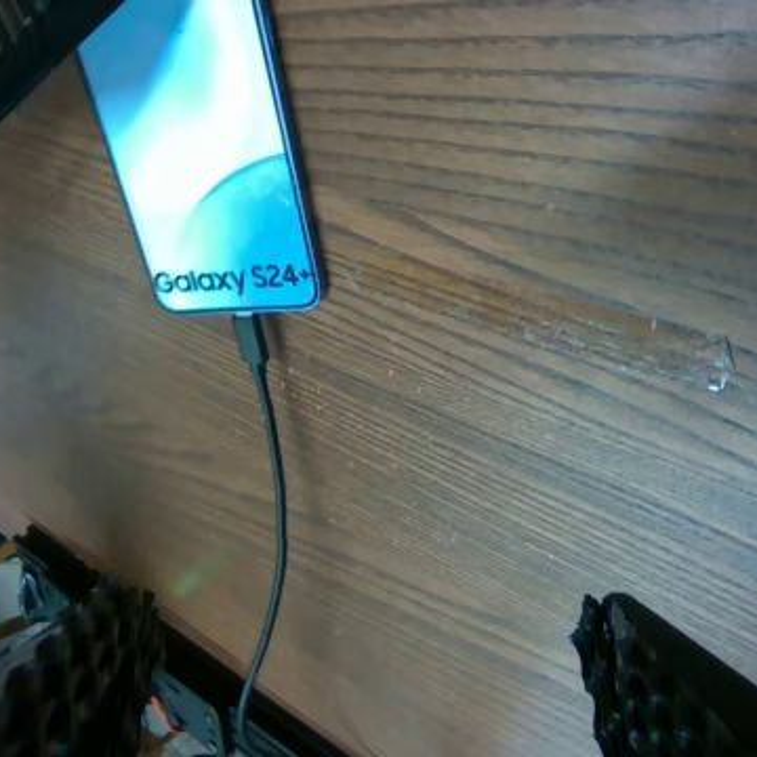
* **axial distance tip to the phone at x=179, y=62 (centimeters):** 18.6
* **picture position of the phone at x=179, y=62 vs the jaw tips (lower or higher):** higher
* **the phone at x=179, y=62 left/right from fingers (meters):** left 0.071
